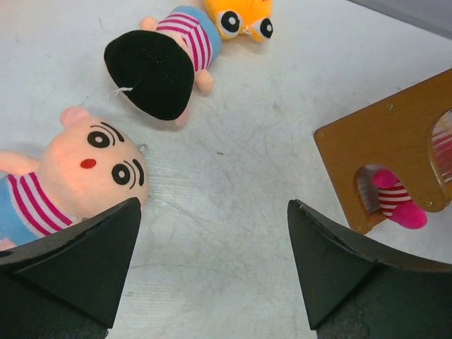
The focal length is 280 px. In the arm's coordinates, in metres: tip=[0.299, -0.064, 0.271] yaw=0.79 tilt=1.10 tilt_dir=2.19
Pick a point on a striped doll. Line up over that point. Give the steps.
Striped doll: at (397, 206)
Where the gripper would land: (165, 215)
Gap right in the picture ≈ 0.336 m
Gap up in the picture ≈ 0.019 m
Picture right, in the arm's axes = (cos(yaw), sin(yaw)) = (cos(0.79), sin(0.79)) = (0.704, 0.710)
Picture up, in the arm's axes = (-sin(yaw), cos(yaw)) = (-0.710, 0.704)
Move = gap right × picture right + gap up × picture up = 0.336 × (0.704, 0.710) + 0.019 × (-0.710, 0.704) = (0.223, 0.252) m
New position = tip + move = (0.299, -0.064) + (0.223, 0.252) = (0.522, 0.188) m
Distance to move = √(0.223² + 0.252²) = 0.337 m
Already lined up (within 0.02 m)? 0.337 ≥ 0.02, so no
